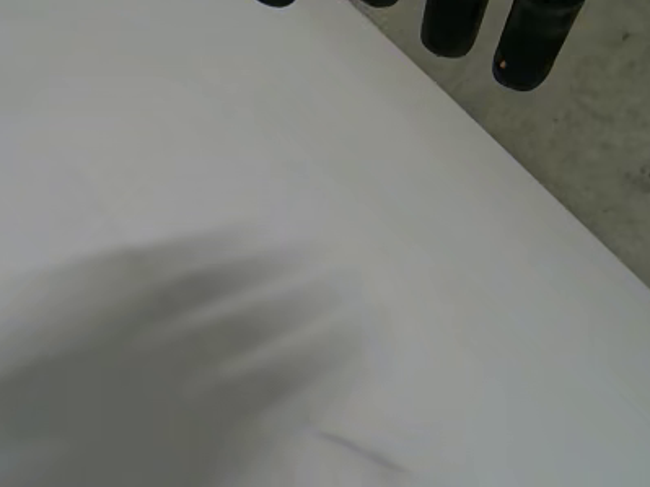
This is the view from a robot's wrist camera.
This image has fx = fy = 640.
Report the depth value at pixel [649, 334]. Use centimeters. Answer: About 56.1 centimeters
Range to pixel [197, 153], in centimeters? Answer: About 32.9 centimeters
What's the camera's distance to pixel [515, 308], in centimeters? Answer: About 43.0 centimeters
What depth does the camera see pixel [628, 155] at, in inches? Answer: About 25.9 inches
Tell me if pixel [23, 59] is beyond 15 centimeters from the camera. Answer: Yes
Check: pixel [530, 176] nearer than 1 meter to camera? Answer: Yes
